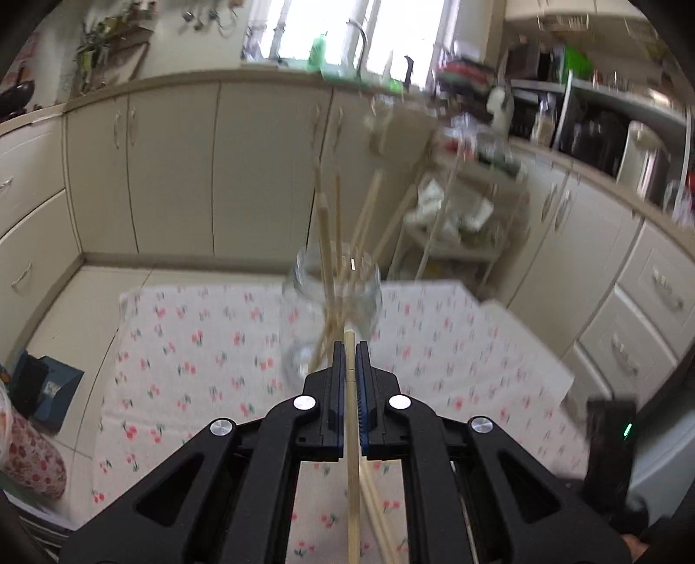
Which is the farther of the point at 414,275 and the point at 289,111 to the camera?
the point at 414,275

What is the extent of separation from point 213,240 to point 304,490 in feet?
3.235

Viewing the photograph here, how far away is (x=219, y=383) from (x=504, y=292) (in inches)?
42.02

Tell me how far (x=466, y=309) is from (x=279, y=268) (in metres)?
0.840

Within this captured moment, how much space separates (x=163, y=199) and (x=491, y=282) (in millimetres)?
1365

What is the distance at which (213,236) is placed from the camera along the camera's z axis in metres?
0.942

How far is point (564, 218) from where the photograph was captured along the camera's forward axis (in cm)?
66.8

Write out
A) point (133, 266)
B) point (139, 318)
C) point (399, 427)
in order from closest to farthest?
1. point (399, 427)
2. point (139, 318)
3. point (133, 266)

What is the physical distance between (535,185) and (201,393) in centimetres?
111.8

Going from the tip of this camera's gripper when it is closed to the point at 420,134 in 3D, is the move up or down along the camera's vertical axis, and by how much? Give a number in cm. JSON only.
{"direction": "up", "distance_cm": 49.3}

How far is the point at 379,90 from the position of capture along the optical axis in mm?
713

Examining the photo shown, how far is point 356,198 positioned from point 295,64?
2.961 ft

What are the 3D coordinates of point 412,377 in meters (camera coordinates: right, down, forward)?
(0.073, 0.104, 0.276)

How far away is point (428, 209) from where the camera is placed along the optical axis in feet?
2.583

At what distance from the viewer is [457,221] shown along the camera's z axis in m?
0.779

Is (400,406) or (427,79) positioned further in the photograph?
(427,79)

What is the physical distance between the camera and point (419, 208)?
818mm

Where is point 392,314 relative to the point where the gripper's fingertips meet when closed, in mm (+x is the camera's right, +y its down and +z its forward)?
(64, 9, 226)

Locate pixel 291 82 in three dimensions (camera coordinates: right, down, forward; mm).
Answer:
(-173, -635, 666)

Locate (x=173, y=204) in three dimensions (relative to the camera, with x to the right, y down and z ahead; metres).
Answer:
(-0.642, -0.293, 0.824)

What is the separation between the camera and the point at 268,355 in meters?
0.263

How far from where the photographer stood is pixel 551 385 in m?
0.498

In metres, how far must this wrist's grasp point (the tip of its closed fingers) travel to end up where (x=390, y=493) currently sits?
0.146

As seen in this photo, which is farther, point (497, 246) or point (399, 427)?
point (497, 246)

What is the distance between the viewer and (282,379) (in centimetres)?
24.4

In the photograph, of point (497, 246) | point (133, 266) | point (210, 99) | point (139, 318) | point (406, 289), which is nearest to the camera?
point (139, 318)

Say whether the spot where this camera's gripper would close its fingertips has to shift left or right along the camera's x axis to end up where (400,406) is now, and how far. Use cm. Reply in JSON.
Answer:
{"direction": "right", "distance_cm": 1.8}
